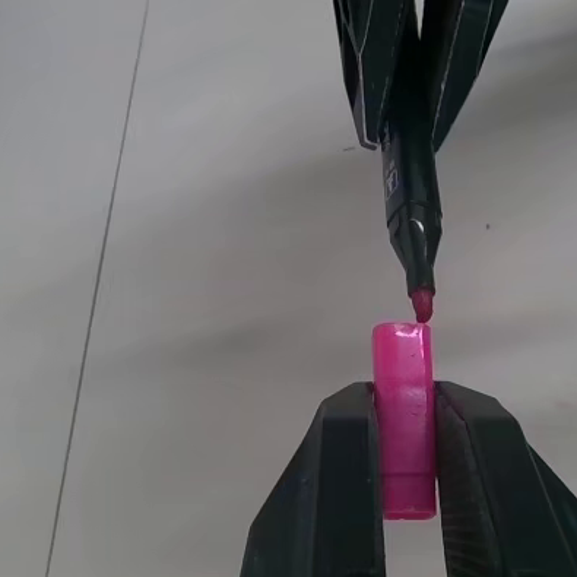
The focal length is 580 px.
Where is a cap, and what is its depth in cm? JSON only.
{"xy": [403, 418], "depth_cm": 9.5}
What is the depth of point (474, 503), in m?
0.069
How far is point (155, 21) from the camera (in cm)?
32.2
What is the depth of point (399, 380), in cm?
9.7
